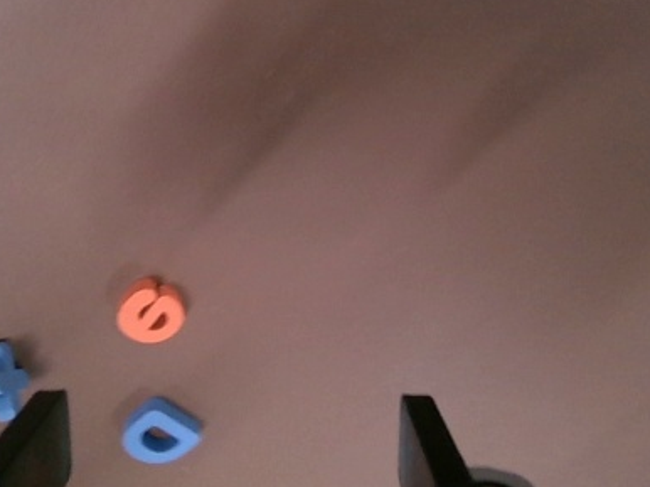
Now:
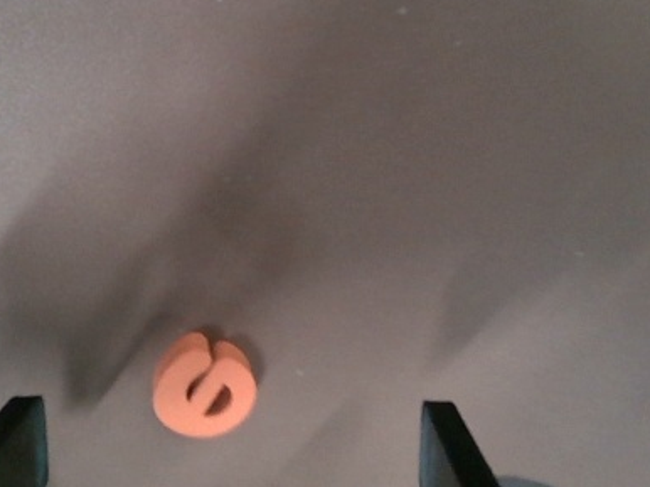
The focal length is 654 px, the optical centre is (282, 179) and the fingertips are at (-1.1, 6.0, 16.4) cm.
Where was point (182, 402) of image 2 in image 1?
[135, 320]
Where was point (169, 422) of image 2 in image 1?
[125, 331]
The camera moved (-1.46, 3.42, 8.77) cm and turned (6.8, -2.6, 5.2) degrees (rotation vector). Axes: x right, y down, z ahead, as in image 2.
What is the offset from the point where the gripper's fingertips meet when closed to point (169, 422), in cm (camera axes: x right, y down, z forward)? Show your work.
Same point in image 1: (125, 331)
Lens distortion: small
Corrected for the turn = (125, 331) rotated by (-6.8, 2.6, -5.2) degrees = (169, 426)
Parallax in y = 426 - 422 = 4 px, too small to triangulate
Depth by eye: about 16.4 cm
Right of the camera = (x - centre x) * depth / focal length = (169 - 282) * 16.4 / 654 = -2.8 cm
Down from the camera = (y - centre y) * depth / focal length = (422 - 179) * 16.4 / 654 = 6.1 cm
From the fingertips = (right, down, depth) - fingertips = (-2.8, 6.1, 16.4) - (-1.1, 6.0, 16.4) = (-1.7, 0.1, 0.0) cm
Would closing now pinch that exact spot? yes
